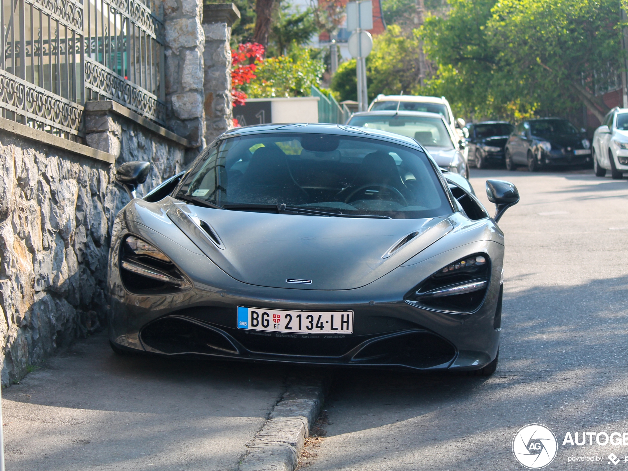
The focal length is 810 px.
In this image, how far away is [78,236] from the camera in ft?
17.5

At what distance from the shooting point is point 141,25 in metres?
7.86

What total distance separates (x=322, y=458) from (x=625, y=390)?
1858mm

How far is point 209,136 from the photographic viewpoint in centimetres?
1015

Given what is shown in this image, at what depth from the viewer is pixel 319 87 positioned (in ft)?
92.6

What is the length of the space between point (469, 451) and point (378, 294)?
2.97 ft

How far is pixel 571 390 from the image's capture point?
441 cm

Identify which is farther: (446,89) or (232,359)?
(446,89)

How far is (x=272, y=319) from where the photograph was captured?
13.3ft

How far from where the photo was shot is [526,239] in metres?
9.74

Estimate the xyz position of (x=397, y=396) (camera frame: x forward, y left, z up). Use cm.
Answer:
(443, -46, -88)

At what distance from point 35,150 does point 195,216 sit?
3.22 ft

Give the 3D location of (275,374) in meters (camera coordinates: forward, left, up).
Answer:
(4.54, 0.22, -0.78)

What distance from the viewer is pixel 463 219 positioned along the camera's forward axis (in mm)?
4991

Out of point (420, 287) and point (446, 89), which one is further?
point (446, 89)

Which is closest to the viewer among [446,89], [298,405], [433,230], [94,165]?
[298,405]

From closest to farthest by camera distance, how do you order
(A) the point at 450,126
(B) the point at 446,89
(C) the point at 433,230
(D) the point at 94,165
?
1. (C) the point at 433,230
2. (D) the point at 94,165
3. (A) the point at 450,126
4. (B) the point at 446,89

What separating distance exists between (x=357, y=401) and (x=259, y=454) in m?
1.19

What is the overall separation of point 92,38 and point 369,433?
4.34 meters

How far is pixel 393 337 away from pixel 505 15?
2762 cm

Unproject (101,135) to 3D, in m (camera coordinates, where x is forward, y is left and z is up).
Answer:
(6.33, 1.65, 0.78)

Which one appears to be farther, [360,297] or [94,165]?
[94,165]

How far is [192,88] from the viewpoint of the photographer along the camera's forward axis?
28.7 ft
